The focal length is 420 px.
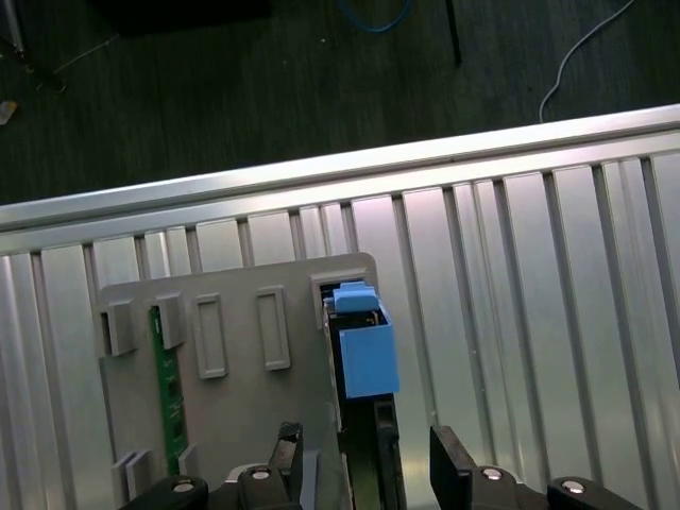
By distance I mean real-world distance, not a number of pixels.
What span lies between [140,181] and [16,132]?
14.62 inches

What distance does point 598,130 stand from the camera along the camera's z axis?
0.324 m

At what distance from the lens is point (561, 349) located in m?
0.322

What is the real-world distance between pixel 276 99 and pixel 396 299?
972 millimetres

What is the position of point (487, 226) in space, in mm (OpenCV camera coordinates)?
(113, -26, 323)

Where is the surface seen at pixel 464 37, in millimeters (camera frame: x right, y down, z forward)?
(350, -627, 1172)

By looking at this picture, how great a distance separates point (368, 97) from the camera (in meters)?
1.153

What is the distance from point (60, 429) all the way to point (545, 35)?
55.54 inches

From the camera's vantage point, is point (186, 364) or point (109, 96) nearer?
point (186, 364)

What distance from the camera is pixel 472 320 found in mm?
322

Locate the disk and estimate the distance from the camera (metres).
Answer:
(368, 356), 0.160 metres

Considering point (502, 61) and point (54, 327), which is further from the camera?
point (502, 61)

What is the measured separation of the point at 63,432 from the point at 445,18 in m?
1.282

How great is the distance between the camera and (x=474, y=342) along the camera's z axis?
32.2 cm

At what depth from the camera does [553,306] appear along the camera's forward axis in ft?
1.057

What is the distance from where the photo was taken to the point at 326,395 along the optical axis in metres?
0.308

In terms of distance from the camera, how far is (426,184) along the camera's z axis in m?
0.323
